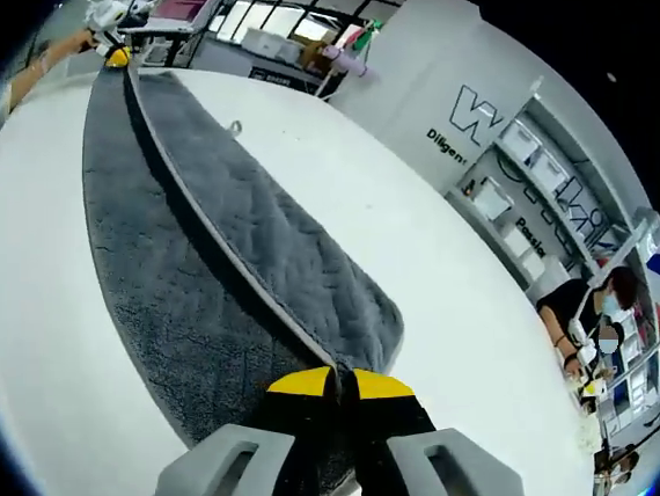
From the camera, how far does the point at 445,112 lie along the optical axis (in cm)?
202.6

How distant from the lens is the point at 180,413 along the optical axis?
0.288 ft

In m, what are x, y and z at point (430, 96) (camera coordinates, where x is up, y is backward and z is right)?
(1.567, -2.022, 1.011)

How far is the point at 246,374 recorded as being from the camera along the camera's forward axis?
0.12m

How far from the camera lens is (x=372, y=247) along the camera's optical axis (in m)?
0.32

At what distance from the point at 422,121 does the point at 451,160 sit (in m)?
0.51

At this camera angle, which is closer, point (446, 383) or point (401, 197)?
point (446, 383)

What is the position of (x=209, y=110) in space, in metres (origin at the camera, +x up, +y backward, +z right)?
(0.254, -0.359, -0.222)

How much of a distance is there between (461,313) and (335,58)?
225.6 centimetres

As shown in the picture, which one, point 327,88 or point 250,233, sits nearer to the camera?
point 250,233

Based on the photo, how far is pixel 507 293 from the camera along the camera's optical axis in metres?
0.57

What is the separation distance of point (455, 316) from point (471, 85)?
8.477ft

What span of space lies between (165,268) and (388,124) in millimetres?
2678

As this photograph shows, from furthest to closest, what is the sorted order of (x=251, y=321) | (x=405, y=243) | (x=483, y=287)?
1. (x=483, y=287)
2. (x=405, y=243)
3. (x=251, y=321)

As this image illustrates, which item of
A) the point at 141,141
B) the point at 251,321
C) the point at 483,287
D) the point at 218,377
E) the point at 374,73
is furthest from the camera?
the point at 374,73

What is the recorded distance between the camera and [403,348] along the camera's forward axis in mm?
220

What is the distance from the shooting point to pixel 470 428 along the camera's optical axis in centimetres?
18.2

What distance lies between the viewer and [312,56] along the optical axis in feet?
6.85

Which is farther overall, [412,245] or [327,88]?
[327,88]

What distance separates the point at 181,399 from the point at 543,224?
2772 millimetres

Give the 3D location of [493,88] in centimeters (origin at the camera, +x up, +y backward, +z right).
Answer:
(161.7, -164.6, 160.7)

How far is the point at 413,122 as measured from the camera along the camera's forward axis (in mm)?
2217

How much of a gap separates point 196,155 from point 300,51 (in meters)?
2.80
